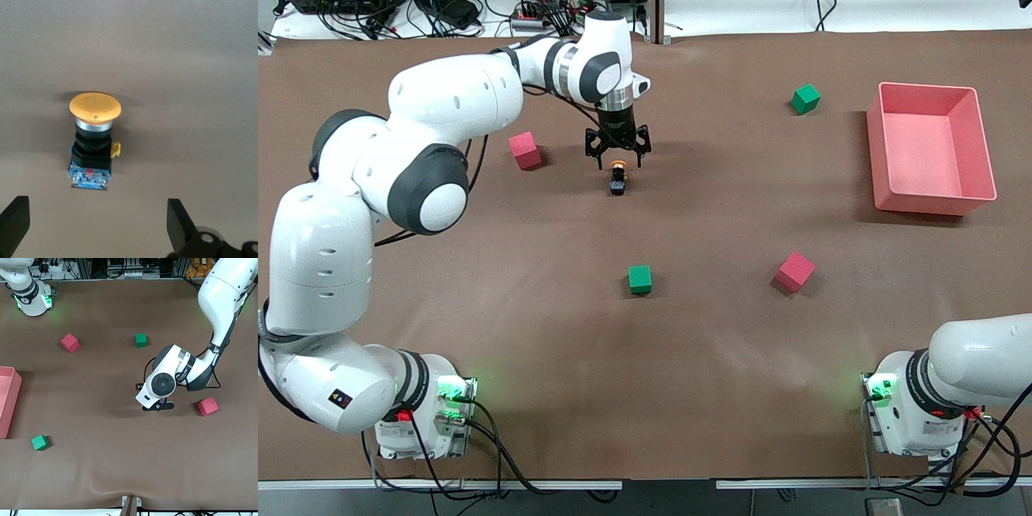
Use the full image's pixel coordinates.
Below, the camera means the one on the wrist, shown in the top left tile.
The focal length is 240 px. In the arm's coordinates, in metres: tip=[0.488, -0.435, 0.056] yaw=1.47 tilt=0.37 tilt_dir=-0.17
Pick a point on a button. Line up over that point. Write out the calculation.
Button: at (93, 146)
Spot straight below the gripper: (101, 176)
Offset right in the image ≈ -0.005 m
Offset up in the image ≈ 0.030 m
Image right, in the arm's axes = (cos(yaw), sin(yaw)) = (cos(1.47), sin(1.47)) = (0.101, 0.995)
Image up, in the arm's axes = (-sin(yaw), cos(yaw)) = (-0.995, 0.101)
Move = offset right × image right + offset up × image up = -0.005 × (0.101, 0.995) + 0.030 × (-0.995, 0.101) = (-0.030, -0.002) m
Goal = tip + move = (0.488, -0.435) + (-0.030, -0.002) = (0.458, -0.437) m
Distance to move = √((-0.030)² + (-0.002)²) = 0.030 m
Lined up already (within 0.02 m)? 0.030 ≥ 0.02, so no
